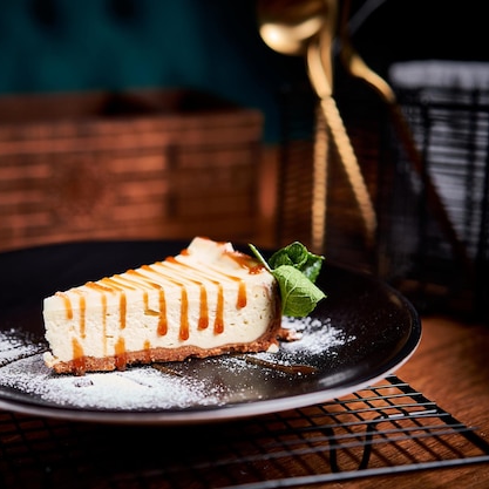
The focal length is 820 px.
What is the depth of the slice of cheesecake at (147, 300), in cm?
62.5
